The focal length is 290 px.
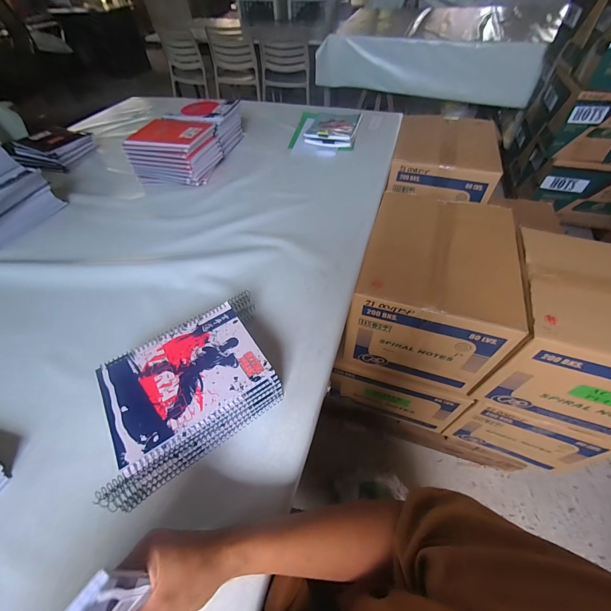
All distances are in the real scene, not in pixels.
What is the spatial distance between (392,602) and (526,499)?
1.097 metres

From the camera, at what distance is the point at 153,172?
2.672ft

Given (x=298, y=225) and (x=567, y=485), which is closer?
(x=298, y=225)

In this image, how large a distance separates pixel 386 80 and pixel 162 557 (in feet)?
9.064

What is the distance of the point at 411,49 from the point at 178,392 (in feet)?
8.112

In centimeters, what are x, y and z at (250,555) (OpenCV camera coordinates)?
(-5.2, 23.5, 27.5)

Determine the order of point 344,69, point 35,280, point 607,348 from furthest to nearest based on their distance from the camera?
point 344,69
point 607,348
point 35,280

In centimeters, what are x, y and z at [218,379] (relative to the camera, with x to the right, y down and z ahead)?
(-11.2, 9.5, 37.8)

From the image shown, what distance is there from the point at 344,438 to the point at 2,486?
0.963 metres

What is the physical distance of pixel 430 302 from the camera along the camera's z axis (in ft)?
1.939

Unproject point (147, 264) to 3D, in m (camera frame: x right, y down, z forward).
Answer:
(-0.327, -0.085, 0.606)

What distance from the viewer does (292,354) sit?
0.474 m

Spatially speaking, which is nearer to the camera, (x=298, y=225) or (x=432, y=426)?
(x=298, y=225)

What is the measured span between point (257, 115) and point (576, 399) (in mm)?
1307

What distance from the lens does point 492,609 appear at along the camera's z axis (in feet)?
0.567

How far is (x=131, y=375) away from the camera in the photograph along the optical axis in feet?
1.274

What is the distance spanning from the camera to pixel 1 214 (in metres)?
0.673

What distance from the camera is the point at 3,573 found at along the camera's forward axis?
0.315m

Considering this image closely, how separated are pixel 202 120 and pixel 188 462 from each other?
2.899 feet

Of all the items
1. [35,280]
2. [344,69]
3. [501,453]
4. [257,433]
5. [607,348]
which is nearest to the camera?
[257,433]

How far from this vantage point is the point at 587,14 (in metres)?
1.384

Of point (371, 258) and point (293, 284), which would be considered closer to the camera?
point (293, 284)

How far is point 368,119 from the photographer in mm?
1054
